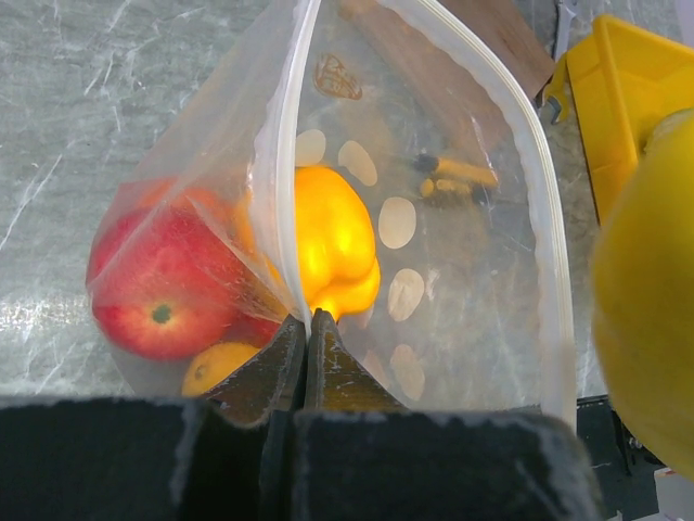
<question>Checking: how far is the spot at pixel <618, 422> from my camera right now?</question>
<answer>521 mm</answer>
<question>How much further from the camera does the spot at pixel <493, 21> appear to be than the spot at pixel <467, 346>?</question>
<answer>103 mm</answer>
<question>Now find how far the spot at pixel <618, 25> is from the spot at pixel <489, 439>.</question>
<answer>705 mm</answer>
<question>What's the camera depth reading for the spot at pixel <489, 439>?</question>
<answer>33 mm</answer>
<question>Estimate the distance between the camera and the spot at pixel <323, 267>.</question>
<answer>222 mm</answer>
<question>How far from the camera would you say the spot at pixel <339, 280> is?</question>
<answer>230 mm</answer>
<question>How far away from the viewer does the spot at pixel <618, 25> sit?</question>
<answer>581 mm</answer>
